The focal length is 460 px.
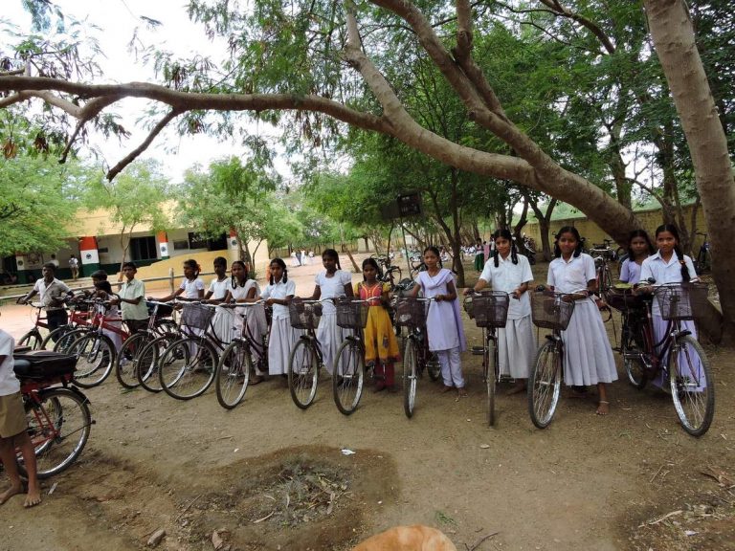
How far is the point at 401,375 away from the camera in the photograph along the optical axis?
18.9 ft

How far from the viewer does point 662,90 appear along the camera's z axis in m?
6.75

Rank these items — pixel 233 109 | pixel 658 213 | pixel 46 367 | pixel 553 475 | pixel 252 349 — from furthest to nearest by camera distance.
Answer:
pixel 658 213
pixel 252 349
pixel 233 109
pixel 46 367
pixel 553 475

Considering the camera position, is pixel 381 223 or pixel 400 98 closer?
pixel 400 98

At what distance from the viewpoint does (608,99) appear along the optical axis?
24.9 feet

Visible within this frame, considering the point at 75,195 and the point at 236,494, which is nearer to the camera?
the point at 236,494

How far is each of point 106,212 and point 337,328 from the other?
27.7 meters

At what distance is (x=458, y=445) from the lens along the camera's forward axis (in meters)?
3.72

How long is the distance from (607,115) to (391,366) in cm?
607

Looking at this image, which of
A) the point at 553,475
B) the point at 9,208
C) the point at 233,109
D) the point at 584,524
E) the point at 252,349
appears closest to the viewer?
the point at 584,524

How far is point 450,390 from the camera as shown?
195 inches

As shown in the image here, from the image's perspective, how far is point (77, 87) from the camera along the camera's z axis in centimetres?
409

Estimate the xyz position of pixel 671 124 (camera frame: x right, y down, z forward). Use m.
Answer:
(4.59, -2.28, 6.88)

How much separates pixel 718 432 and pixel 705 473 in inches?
25.3

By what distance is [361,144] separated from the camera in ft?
39.8

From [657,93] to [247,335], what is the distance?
690 cm

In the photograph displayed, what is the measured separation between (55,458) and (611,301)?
535cm

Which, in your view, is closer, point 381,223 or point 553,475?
point 553,475

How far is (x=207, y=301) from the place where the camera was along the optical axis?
5.67 meters

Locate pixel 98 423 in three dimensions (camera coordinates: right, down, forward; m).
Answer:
(-2.99, 1.64, 5.07)

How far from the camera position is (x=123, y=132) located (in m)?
5.66

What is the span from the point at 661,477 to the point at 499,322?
157cm

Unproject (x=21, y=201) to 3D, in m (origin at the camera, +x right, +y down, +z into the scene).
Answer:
(-15.72, -3.37, 20.70)
